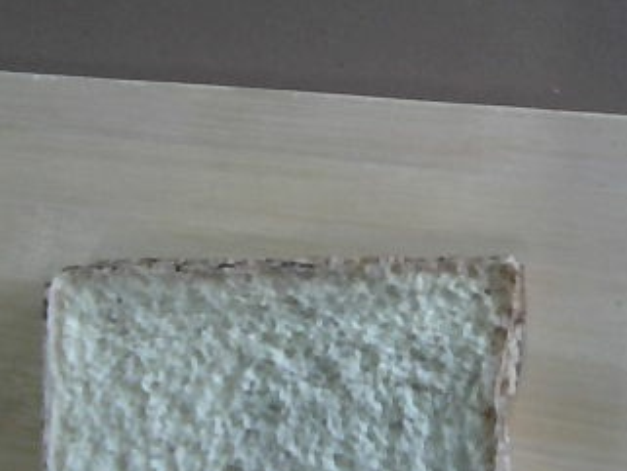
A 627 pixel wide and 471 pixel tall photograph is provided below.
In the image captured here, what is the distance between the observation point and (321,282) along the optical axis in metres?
0.199

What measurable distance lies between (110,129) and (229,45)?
3.7 centimetres

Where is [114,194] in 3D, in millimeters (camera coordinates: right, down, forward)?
(-48, -10, 229)

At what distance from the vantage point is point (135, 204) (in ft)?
0.745

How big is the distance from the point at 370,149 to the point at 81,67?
9.2cm

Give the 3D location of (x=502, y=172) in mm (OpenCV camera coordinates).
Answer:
(42, -14, 199)

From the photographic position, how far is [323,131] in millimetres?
216

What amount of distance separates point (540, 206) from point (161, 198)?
92 mm

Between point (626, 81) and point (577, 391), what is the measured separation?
0.241 ft

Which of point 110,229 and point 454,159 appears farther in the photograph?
point 110,229

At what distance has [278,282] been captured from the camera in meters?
0.202

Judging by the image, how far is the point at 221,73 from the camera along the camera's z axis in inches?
9.48

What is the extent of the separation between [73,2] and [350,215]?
109 mm

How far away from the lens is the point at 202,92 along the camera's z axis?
0.755ft

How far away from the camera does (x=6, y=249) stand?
0.237 meters

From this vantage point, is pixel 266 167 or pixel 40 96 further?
pixel 40 96

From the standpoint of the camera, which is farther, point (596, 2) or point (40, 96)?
point (40, 96)

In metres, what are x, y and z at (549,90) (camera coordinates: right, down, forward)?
(0.056, -0.034, 0.210)

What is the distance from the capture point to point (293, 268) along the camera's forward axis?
0.202 meters

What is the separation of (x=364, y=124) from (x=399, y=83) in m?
0.018

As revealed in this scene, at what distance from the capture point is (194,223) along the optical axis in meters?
0.221
